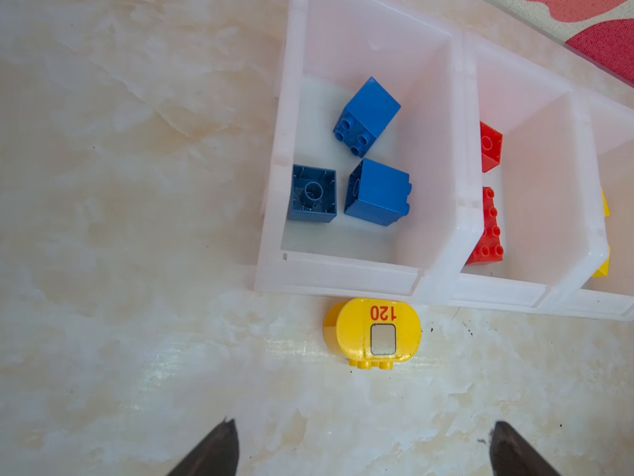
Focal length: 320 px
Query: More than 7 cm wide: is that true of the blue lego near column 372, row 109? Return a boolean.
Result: false
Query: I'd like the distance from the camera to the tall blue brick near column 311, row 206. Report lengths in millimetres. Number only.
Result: 227
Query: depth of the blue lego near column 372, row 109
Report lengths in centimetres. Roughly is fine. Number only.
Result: 24
